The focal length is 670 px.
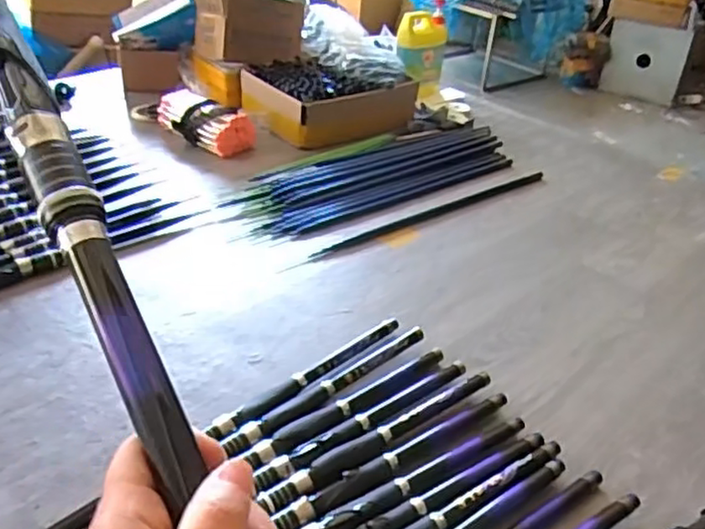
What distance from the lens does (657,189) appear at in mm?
1443

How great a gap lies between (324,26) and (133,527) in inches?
64.48

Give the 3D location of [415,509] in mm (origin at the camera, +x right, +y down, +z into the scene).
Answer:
(64, 252, 691)

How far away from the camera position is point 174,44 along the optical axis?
1682 mm

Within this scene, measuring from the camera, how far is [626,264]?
46.65 inches

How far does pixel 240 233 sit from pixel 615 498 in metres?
0.715

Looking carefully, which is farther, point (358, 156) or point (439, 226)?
point (358, 156)

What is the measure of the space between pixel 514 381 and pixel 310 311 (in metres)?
0.310

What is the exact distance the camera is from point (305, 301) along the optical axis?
1018mm

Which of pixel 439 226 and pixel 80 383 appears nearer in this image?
pixel 80 383

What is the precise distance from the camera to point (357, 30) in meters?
1.695

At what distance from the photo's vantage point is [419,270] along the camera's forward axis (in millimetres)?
1098

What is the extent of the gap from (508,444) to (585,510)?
0.105m

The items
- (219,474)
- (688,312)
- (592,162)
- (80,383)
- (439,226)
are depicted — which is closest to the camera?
(219,474)

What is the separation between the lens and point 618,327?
40.58 inches

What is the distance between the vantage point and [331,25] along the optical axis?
5.577 ft

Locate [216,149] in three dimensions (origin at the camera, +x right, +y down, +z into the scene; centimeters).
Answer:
(-28.6, -24.2, 140.3)

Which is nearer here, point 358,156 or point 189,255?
point 189,255

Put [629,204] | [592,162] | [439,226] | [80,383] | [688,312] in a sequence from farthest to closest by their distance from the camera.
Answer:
[592,162] → [629,204] → [439,226] → [688,312] → [80,383]

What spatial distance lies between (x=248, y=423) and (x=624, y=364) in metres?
0.541

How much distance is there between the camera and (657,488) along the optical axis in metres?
0.755

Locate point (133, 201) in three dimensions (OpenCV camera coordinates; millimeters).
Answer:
(-397, -115, 1216)

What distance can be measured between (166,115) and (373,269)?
668 millimetres
